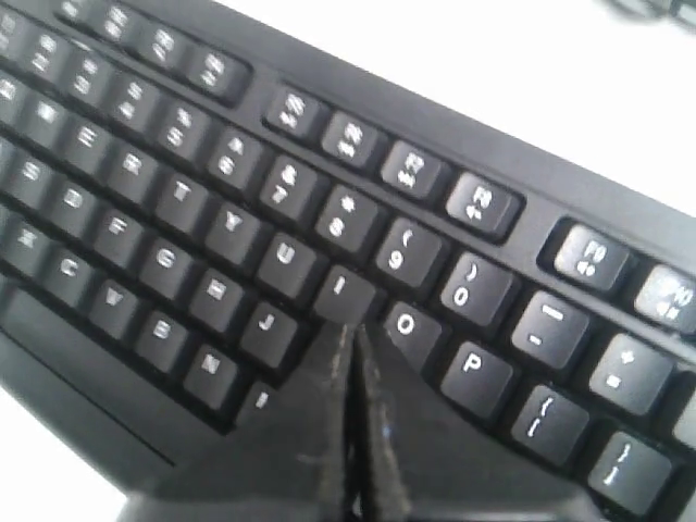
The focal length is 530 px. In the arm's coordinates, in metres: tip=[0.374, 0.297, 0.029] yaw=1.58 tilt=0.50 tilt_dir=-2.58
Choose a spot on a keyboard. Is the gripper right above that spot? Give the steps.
Keyboard: pixel (219, 190)
Going straight down, the gripper lands at: (373, 372)
Offset right in the image ≈ -0.049 m
Offset up in the image ≈ 0.049 m
Image right, in the arm's axes = (cos(yaw), sin(yaw)) = (cos(1.58), sin(1.58)) = (-0.009, 1.000)
Image up, in the arm's axes = (-sin(yaw), cos(yaw)) = (-1.000, -0.009)
Move = offset right × image right + offset up × image up = -0.049 × (-0.009, 1.000) + 0.049 × (-1.000, -0.009) = (-0.049, -0.049) m
Target = tip + move = (0.374, 0.297) + (-0.049, -0.049) = (0.325, 0.248) m
Distance to move = √((-0.049)² + (-0.049)²) = 0.069 m
Lined up (within 0.02 m)? 0.069 ≥ 0.02, so no
